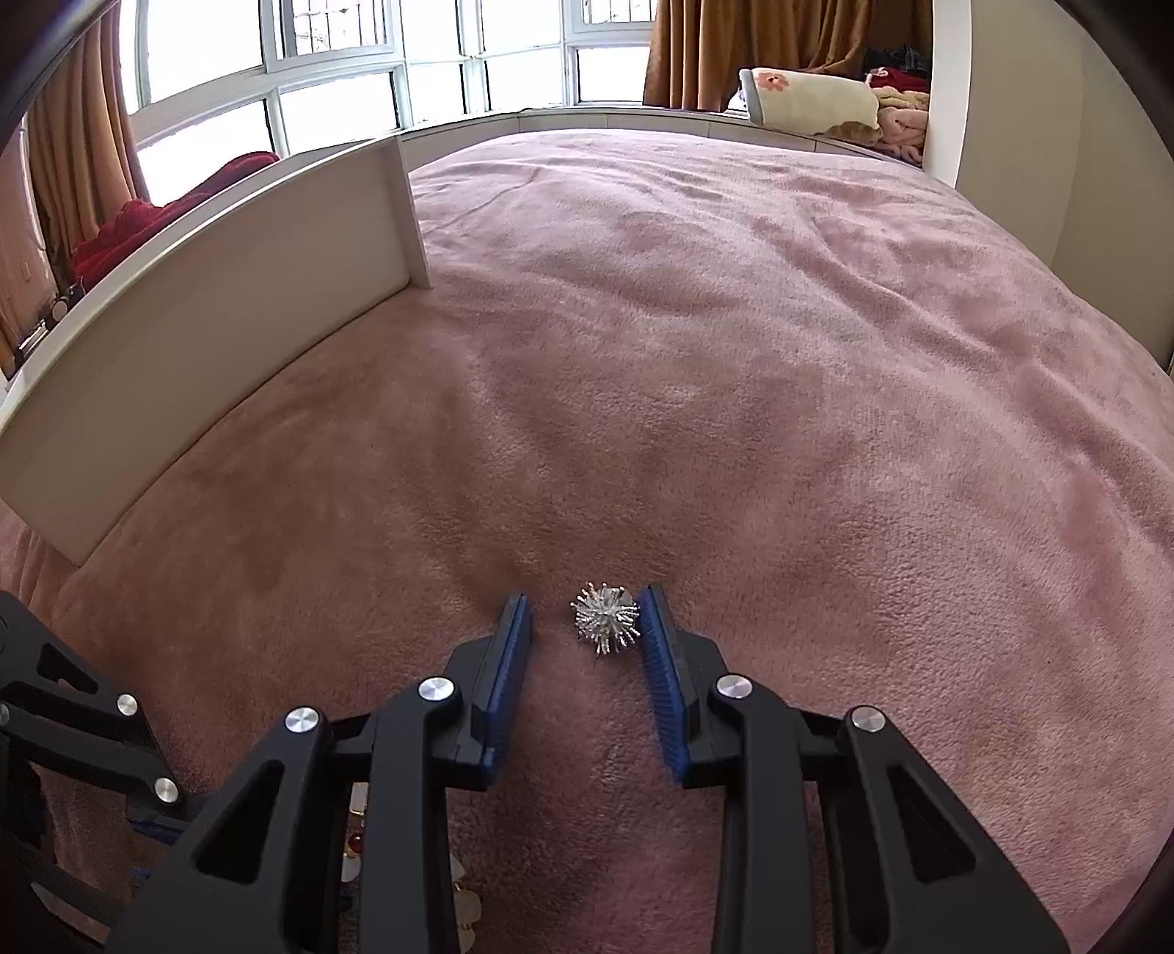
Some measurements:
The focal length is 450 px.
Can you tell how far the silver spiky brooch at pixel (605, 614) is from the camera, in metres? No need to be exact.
About 0.11 metres
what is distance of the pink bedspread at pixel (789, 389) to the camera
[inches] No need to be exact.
About 6 inches
